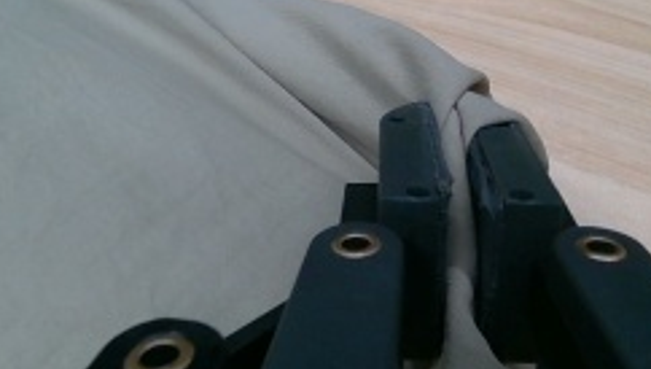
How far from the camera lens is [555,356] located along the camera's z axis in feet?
0.226

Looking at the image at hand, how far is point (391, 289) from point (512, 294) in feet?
0.075

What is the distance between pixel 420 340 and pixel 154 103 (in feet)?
0.334

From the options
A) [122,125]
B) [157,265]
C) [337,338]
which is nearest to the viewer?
[337,338]

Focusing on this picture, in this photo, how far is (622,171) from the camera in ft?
0.504

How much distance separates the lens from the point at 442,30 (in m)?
0.193

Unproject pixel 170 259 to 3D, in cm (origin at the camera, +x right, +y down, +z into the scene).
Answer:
(-3.2, 1.5, 12.8)

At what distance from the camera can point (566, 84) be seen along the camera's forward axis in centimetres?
17.3

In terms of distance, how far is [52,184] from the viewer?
0.475 feet

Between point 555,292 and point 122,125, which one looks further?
point 122,125

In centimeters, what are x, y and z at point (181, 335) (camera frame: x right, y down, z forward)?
(-1.5, 1.5, 6.4)

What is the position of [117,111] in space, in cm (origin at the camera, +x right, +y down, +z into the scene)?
(-5.2, -1.9, 15.5)

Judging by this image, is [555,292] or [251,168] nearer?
[555,292]

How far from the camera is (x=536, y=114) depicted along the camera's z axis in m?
0.168

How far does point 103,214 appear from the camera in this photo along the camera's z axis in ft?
0.450

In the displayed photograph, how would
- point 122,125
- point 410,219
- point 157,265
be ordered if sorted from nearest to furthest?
point 410,219
point 157,265
point 122,125

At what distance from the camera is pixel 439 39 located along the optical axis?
0.191 m

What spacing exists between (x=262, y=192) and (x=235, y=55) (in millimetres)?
36

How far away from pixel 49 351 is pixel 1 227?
0.038 metres

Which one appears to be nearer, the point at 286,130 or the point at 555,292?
the point at 555,292

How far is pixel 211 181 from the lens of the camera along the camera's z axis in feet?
0.452

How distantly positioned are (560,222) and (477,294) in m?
0.016
